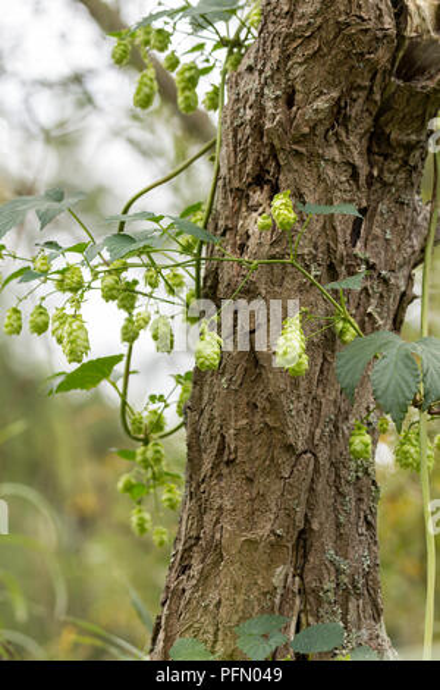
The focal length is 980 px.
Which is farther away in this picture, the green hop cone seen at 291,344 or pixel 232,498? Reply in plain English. I'd go with pixel 232,498.
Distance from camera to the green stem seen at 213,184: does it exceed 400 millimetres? Yep.
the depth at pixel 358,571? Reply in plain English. Estimated at 744 millimetres.
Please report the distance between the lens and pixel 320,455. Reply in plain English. I'd say 731 millimetres.
